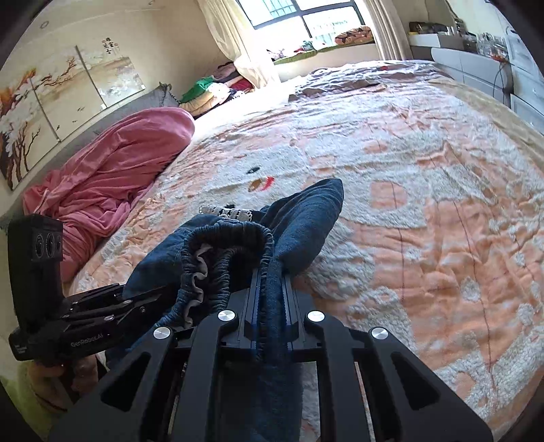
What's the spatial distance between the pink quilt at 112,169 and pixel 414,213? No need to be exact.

around 94 cm

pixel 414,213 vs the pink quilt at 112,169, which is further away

the pink quilt at 112,169

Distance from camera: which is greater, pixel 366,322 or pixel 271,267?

pixel 366,322

